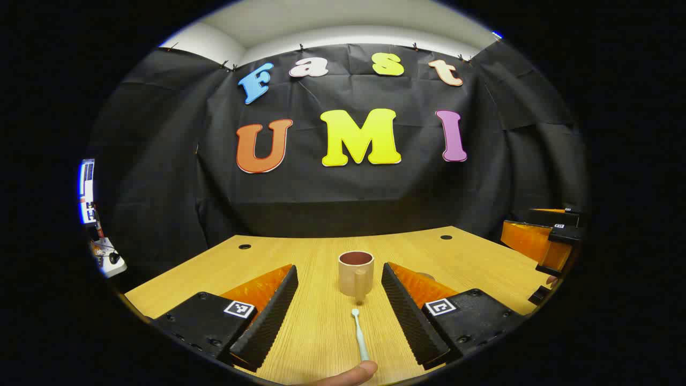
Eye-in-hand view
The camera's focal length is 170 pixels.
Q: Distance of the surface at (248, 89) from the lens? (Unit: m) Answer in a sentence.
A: Measured from the camera, the surface at (248, 89) is 0.693 m away.
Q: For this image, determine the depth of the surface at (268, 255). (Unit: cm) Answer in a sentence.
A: The surface at (268, 255) lies at roughly 52.9 cm from the camera.
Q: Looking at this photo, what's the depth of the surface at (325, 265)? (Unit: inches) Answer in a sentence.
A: The distance between the lens and the surface at (325, 265) is 18.7 in.
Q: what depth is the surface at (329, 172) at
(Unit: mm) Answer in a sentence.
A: The camera sees the surface at (329, 172) at a depth of 711 mm.
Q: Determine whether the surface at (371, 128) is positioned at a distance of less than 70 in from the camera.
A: Yes.
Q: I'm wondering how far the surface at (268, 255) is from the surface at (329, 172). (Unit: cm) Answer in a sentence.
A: The vector from the surface at (329, 172) to the surface at (268, 255) has a length of 44.2 cm.
